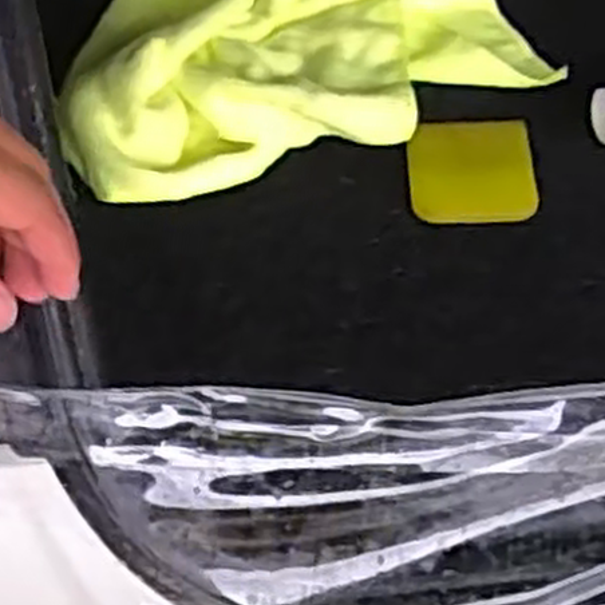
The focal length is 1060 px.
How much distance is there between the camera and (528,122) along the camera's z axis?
1.983ft

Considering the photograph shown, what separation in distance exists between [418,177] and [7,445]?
28.1 centimetres

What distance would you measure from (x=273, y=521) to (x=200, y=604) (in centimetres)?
4.5

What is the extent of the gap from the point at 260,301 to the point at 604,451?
18.0 centimetres

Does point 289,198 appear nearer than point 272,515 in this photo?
No

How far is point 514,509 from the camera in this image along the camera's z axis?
0.44m

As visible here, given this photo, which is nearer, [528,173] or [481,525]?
[481,525]

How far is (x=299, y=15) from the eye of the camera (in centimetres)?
63.9

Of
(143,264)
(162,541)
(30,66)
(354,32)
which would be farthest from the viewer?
(354,32)

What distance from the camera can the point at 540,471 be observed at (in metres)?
0.44

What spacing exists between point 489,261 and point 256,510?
0.20 m

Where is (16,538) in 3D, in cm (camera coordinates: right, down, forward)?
(-11.6, 9.6, 42.1)

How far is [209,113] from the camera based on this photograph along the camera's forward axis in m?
0.57

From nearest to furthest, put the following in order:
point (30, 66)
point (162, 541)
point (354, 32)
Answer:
1. point (30, 66)
2. point (162, 541)
3. point (354, 32)

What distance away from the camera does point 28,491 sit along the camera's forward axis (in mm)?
413

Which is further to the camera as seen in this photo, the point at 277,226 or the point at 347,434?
the point at 277,226

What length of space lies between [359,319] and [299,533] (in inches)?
5.30

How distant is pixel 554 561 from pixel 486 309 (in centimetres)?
13.3

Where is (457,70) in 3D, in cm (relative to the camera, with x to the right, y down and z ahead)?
(8.9, -13.4, 62.5)

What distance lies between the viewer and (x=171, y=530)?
417 millimetres

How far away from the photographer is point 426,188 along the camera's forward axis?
0.58m

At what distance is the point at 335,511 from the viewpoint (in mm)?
431

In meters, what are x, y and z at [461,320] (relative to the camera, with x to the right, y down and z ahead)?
(0.077, 0.009, 0.524)
